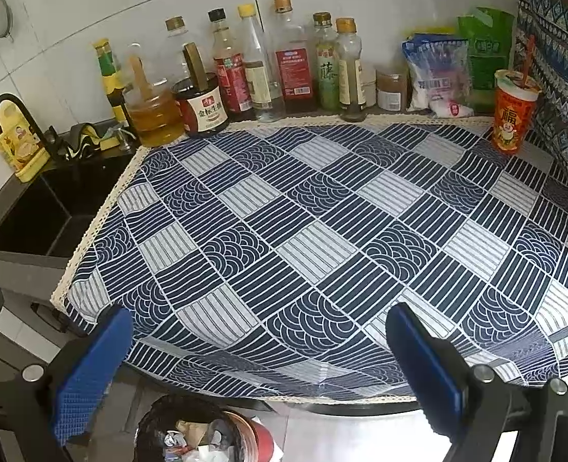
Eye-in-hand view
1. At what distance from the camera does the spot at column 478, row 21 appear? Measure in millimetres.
421 millimetres.
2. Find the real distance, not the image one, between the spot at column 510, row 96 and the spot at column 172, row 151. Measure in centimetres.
64.8 centimetres.
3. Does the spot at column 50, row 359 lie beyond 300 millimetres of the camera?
Yes.
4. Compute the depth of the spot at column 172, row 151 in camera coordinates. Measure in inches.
23.9 inches.
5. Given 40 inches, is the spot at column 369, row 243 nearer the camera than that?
Yes.
